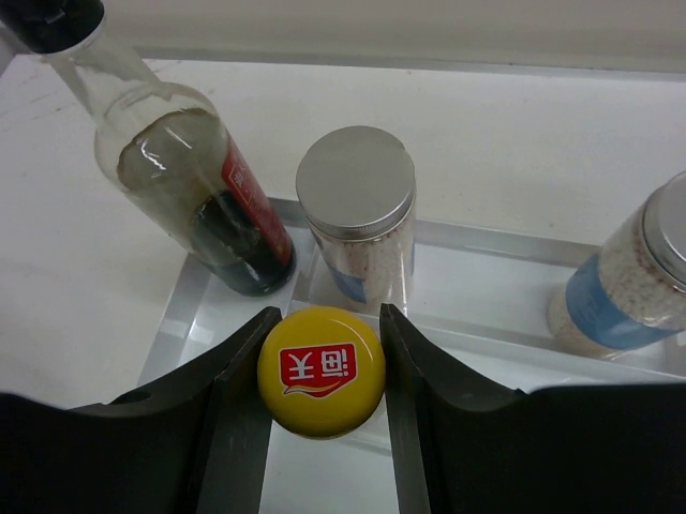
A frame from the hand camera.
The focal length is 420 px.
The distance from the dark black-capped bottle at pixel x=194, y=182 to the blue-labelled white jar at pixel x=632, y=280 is 21.4 centimetres.
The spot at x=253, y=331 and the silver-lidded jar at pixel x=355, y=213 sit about 9.2 centimetres from each other.
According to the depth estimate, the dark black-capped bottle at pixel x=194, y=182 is 20.7 centimetres from the camera.
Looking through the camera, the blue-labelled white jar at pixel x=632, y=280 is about 19.4 centimetres away.
